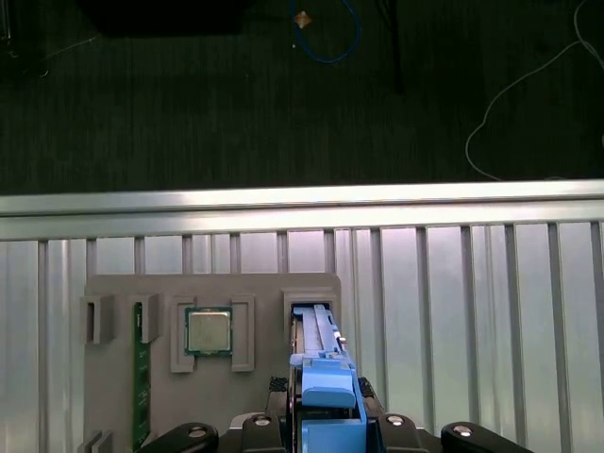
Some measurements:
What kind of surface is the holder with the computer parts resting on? It rests on a silvery metal surface with long parallel grooves.
distance from camera to the processor chip at (209, 331)? Give it in cm. Number only. 29
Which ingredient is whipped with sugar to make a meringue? Egg whites
For the log: distance between the green memory stick at (141, 377) and the spot at (317, 340)? Give it in cm. Number only. 17
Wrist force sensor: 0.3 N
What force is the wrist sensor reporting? 0.3 N
Tell me the distance between the camera and the green memory stick at (141, 377). Give it in cm. Number only. 28
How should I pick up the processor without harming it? Hold it gently by its edges and avoid touching the contacts underneath.
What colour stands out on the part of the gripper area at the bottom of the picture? Light blue
